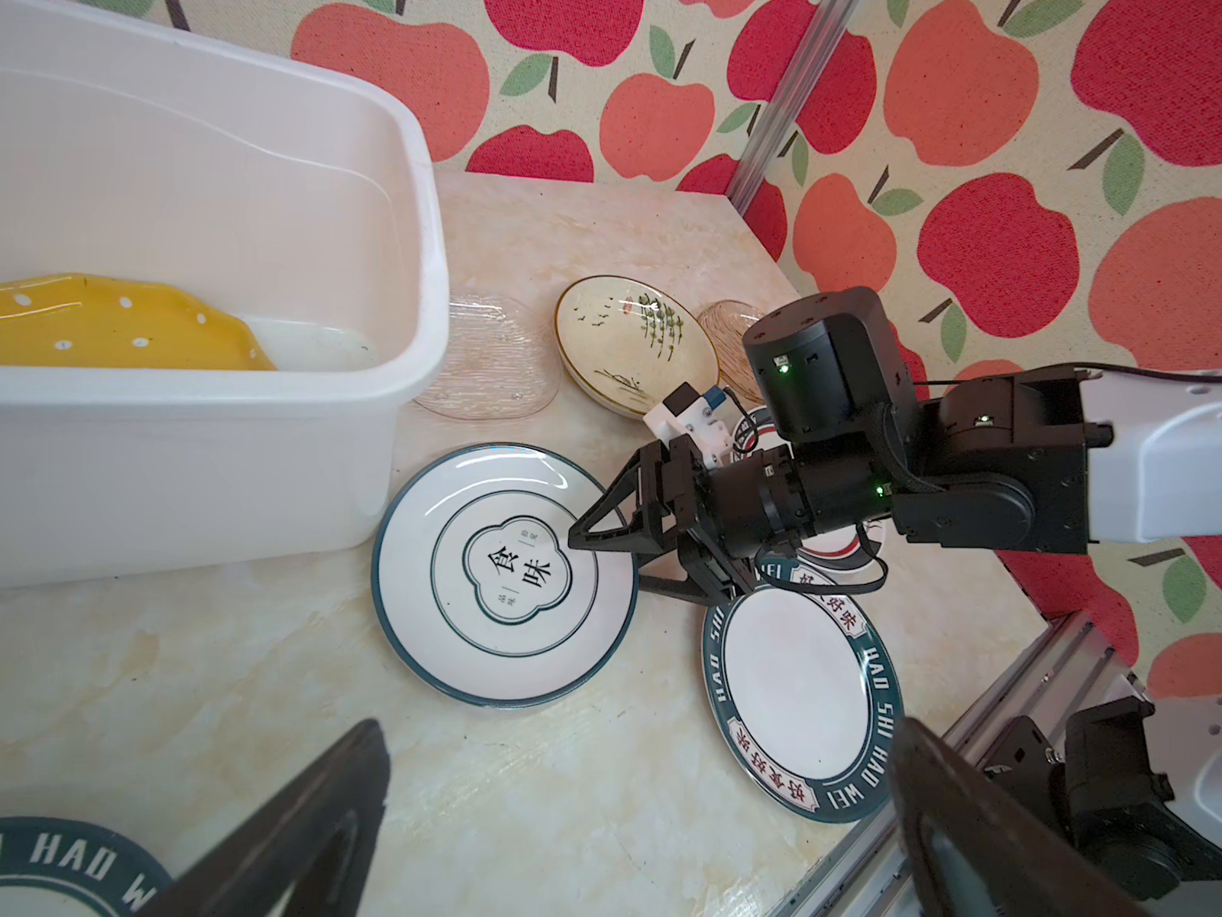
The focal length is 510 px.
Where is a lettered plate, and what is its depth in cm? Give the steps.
Position in the image: (504, 609)
Endpoints: (447, 456), (554, 697)
Apparent size = √((554 - 447)² + (697 - 456)²) = 264 px
Actual size ≈ 17.9 cm
Depth = focal length × actual size / apparent size = 510 × 17.9 / 264 = 34.6 cm
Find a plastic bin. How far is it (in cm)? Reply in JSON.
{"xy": [137, 150], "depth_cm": 28.5}
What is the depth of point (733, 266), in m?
0.729
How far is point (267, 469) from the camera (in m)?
0.239
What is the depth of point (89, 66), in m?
0.254
